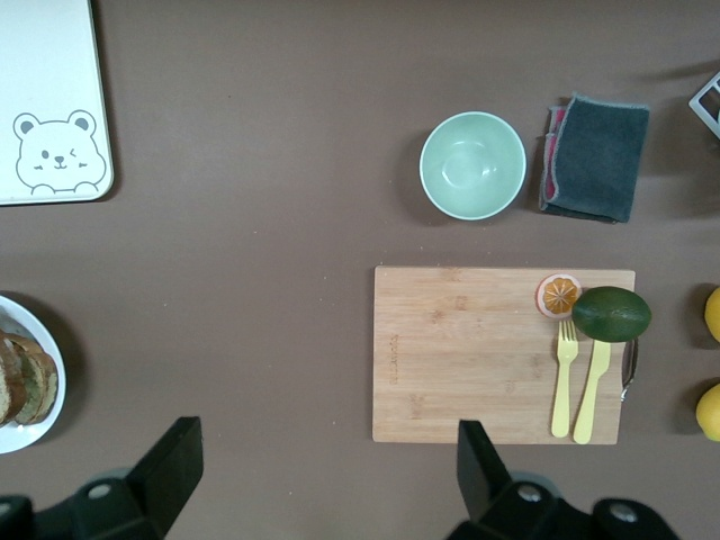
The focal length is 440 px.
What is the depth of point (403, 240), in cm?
55.6
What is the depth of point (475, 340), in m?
0.560
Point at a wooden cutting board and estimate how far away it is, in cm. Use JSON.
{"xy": [464, 349], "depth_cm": 56.2}
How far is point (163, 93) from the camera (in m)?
0.535
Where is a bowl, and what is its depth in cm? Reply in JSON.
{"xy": [474, 162], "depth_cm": 52.4}
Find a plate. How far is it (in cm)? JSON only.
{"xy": [18, 321], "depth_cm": 56.2}
